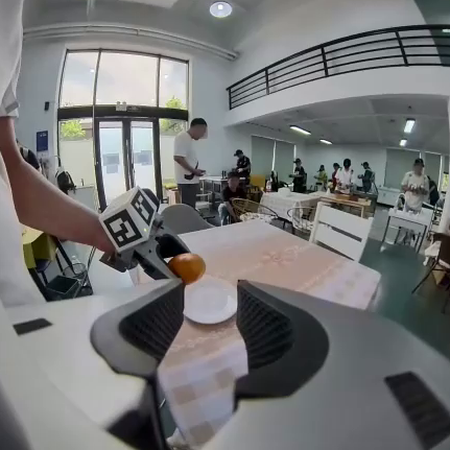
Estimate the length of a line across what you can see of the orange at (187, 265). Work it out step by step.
Real size ≈ 6.2 cm
Edge pixels: (177, 255), (200, 278)
Apparent size = √((200 - 177)² + (278 - 255)²) = 33 px
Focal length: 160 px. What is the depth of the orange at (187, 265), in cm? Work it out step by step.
Distance from the camera = focal length · real size / apparent size = 160 · 6.2 / 33 = 30.1 cm
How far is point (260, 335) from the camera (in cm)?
6.9
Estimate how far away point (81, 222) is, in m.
0.247
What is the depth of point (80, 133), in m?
2.981
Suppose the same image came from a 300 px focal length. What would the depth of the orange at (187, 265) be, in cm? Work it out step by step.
Distance from the camera = focal length · real size / apparent size = 300 · 6.2 / 33 = 56.4 cm
